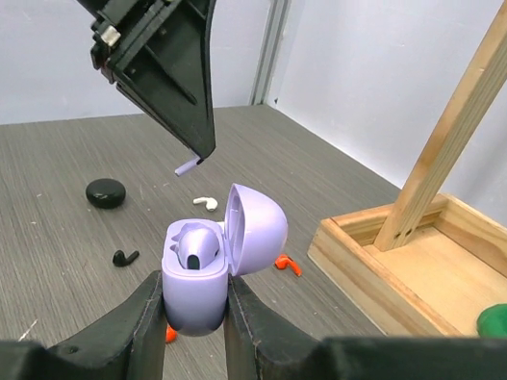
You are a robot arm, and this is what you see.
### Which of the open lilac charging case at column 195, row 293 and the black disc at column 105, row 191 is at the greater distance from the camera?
black disc

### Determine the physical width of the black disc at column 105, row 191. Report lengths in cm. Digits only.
4.7

